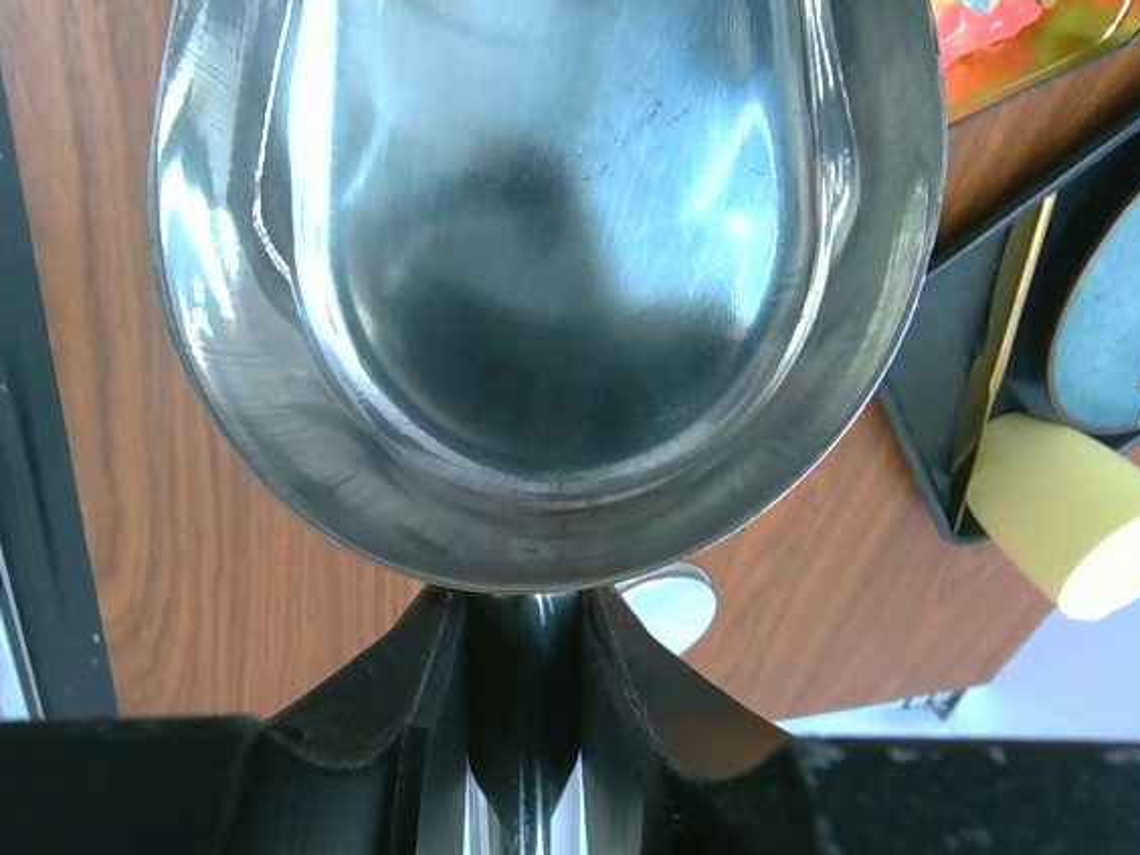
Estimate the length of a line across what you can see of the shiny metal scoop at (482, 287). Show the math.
Actual size ≈ 10.7 cm
Opposite edges: (164, 287), (916, 287)
Size in pixels = 916 − 164 = 752 px
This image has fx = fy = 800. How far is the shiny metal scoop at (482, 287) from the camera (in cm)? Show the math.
Depth = focal length × actual size / size in pixels = 800 × 10.7 / 752 = 11.4 cm
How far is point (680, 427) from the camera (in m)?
0.118
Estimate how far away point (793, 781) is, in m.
0.034
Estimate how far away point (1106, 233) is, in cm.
36.1
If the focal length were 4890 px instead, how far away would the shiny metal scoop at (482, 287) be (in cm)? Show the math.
Depth = focal length × actual size / size in pixels = 4890 × 10.7 / 752 = 69.6 cm
